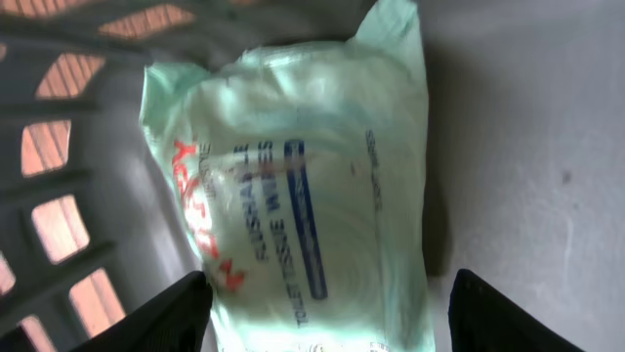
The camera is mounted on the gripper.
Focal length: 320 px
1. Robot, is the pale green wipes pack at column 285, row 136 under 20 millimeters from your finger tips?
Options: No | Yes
No
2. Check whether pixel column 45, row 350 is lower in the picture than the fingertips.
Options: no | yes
yes
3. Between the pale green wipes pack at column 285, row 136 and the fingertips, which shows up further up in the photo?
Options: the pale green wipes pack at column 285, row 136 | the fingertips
the pale green wipes pack at column 285, row 136
